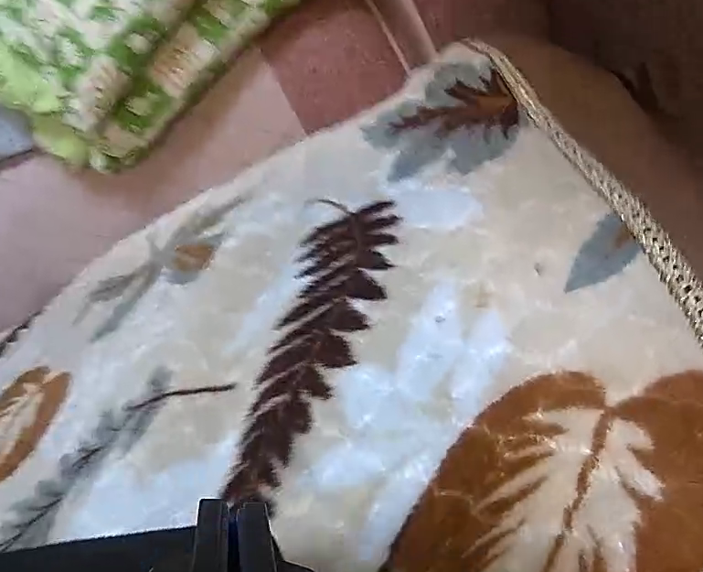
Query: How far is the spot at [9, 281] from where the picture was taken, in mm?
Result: Depth: 509 mm.
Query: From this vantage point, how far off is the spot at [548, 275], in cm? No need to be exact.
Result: 24 cm.
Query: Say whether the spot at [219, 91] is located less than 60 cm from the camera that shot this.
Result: yes
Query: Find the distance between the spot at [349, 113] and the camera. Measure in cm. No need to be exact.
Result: Around 48 cm.
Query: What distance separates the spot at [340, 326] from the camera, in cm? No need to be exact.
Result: Its depth is about 27 cm.
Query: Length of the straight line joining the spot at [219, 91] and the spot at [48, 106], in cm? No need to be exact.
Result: Close to 14 cm.
